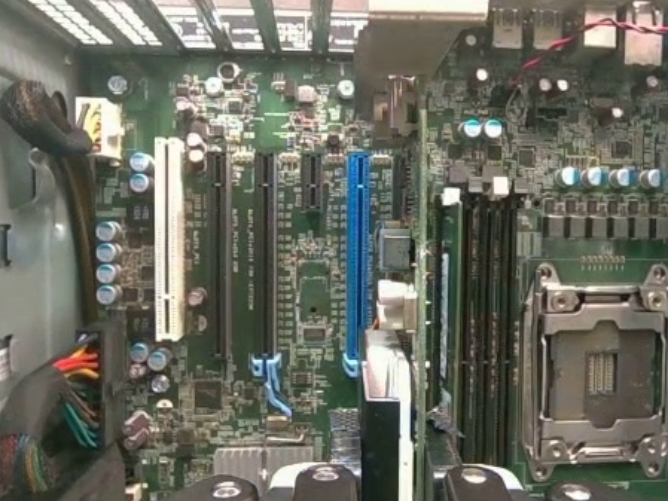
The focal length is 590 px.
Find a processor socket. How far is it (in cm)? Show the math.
Location: (598, 356)
Endpoints: (600, 286), (600, 461)
Apparent size = 461 - 286 = 175 px
Actual size: about 8.3 cm
Distance = focal length * actual size / apparent size = 590 * 8.3 / 175 = 28.0 cm
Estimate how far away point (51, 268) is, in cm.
23.1
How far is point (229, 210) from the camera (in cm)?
25.8
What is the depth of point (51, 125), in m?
0.196
